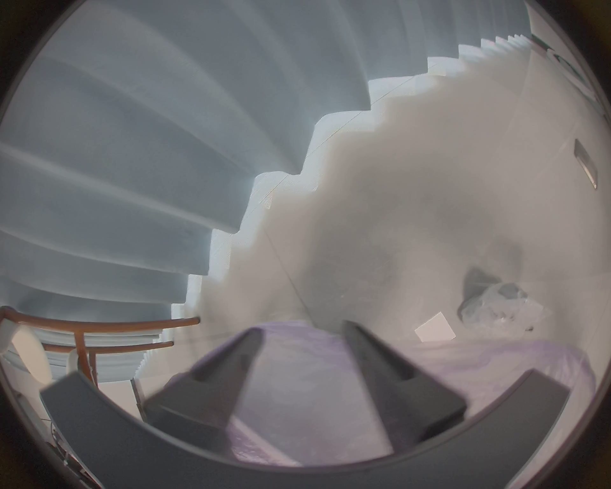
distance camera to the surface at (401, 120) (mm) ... 271
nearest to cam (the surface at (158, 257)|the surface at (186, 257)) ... surface at (158, 257)
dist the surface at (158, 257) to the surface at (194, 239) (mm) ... 107
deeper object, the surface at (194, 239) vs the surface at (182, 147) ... surface at (194, 239)
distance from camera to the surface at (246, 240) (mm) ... 415
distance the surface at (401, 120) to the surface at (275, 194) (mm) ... 343
